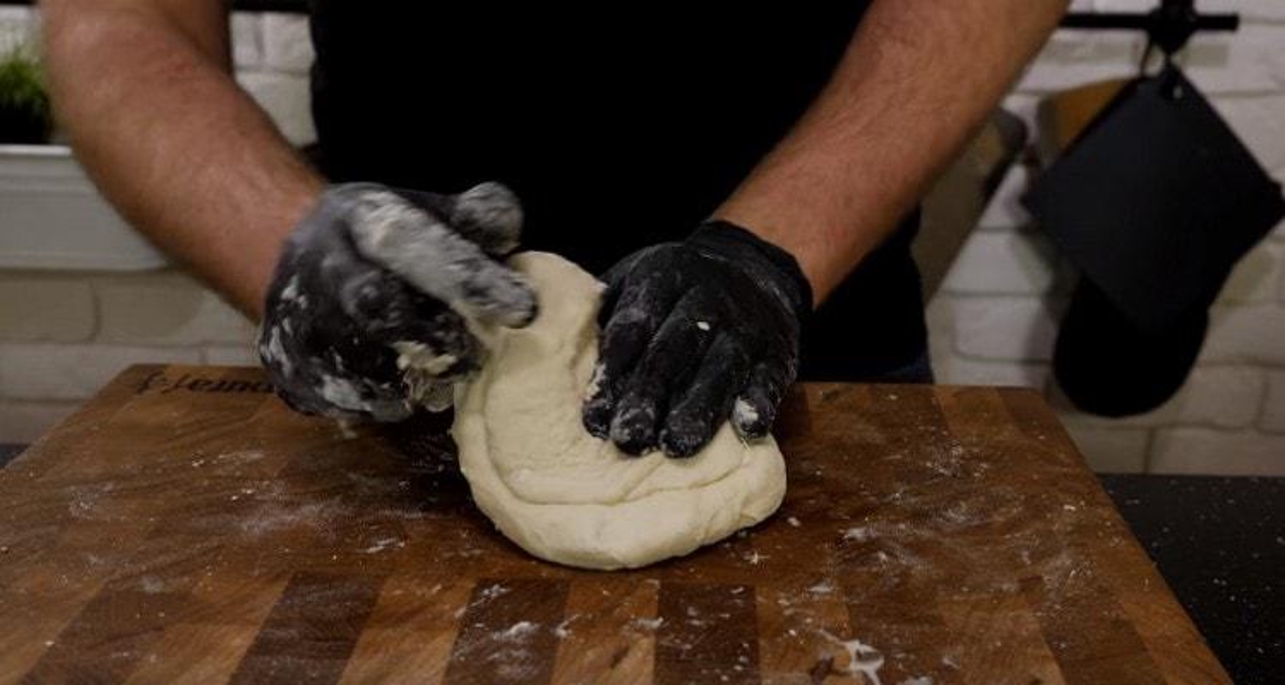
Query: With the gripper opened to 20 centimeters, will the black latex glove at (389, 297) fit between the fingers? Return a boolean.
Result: True
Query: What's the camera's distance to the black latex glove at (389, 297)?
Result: 93.7 centimeters
